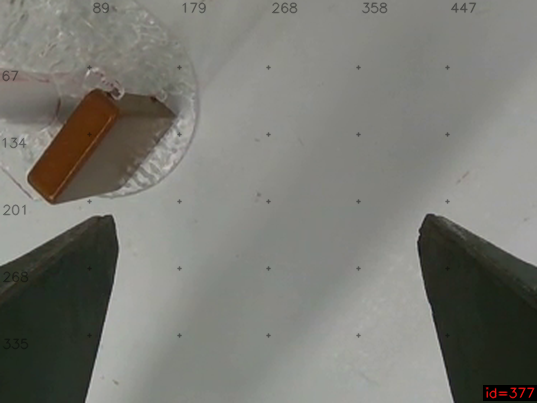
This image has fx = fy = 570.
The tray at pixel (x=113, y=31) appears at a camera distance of 339mm.
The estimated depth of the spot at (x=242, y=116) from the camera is 330mm.
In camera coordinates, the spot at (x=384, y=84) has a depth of 311mm.
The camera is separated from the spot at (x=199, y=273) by 347mm.
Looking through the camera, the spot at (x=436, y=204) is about 313mm away.
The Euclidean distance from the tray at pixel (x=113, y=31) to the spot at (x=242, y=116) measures 96mm.
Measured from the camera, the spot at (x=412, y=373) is 328mm away.
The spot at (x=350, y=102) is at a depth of 316mm.
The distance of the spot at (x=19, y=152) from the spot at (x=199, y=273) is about 142mm.
